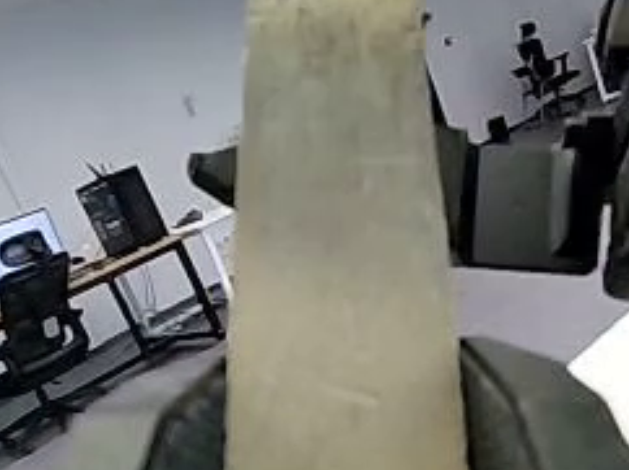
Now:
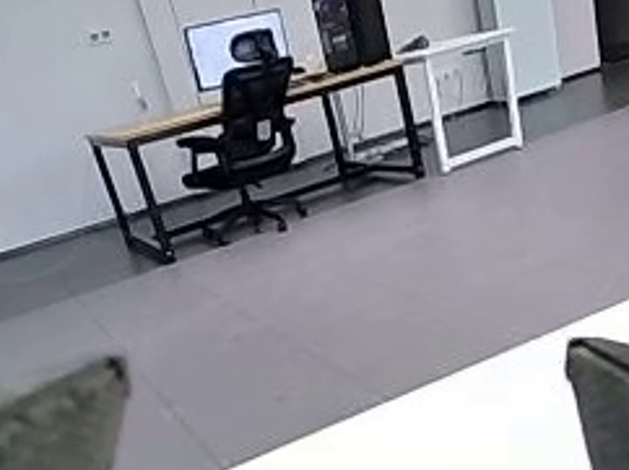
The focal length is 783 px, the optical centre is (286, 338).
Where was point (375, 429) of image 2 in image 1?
out of view
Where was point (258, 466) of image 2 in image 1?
out of view
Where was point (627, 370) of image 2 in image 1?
on the gripper
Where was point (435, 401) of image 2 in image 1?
out of view
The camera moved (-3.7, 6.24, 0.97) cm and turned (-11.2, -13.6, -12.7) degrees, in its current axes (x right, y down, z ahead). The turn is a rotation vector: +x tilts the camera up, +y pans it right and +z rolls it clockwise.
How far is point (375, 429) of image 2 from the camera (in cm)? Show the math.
Same point in image 1: out of view, so can't triangulate
Depth by eye ≈ 50.8 cm
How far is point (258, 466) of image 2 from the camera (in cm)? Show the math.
Same point in image 1: out of view, so can't triangulate
Depth by eye ≈ 49.8 cm
